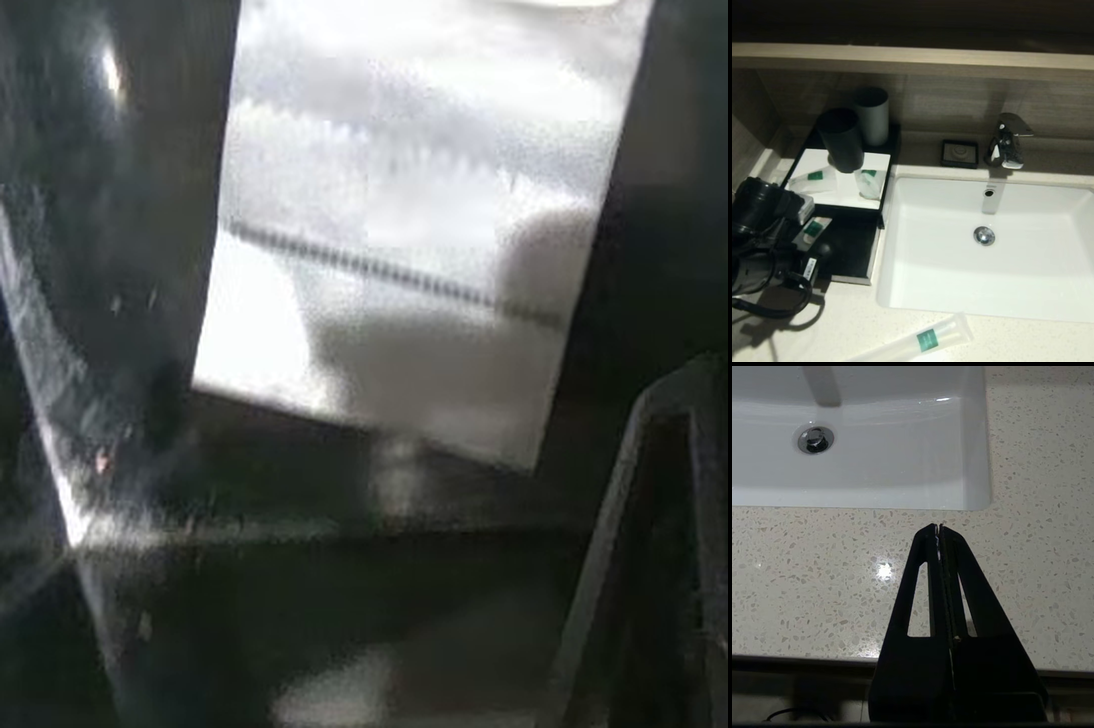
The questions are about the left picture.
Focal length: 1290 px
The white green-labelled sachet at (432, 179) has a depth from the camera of 15 centimetres.
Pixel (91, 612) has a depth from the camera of 16 centimetres.
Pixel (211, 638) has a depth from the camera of 15 centimetres.
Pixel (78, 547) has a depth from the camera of 17 centimetres.
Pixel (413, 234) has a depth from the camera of 15 centimetres.
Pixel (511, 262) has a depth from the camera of 15 centimetres.
